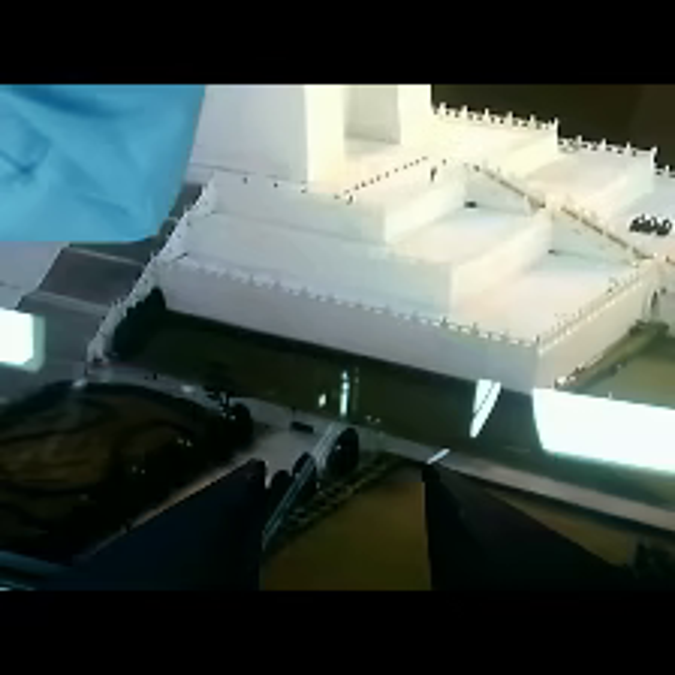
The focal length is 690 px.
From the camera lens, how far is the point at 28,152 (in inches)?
12.31

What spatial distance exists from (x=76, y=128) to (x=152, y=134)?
31 millimetres

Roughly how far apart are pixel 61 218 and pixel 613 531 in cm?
32.9

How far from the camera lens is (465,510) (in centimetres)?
13.5

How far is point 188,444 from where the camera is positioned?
413 mm

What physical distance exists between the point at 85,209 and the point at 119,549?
24.1 cm

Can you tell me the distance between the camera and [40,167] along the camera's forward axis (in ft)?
1.03

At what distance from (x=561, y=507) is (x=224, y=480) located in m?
0.28

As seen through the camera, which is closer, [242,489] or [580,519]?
[242,489]

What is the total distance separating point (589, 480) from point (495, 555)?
28.4 cm

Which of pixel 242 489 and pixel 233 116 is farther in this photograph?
pixel 233 116

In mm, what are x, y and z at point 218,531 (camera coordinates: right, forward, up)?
(-14, 129, -29)

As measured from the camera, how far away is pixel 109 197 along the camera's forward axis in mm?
311

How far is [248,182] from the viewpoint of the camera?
35.5 cm

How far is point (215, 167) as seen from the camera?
357 mm

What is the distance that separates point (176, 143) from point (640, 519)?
1.001ft

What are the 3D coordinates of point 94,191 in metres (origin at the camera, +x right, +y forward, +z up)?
(-0.090, 0.312, 0.083)

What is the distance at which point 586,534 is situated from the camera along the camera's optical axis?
38.1cm

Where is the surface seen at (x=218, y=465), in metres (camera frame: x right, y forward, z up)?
(-0.046, 0.414, -0.054)

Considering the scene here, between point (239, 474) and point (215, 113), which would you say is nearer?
point (239, 474)

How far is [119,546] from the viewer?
11.6 cm
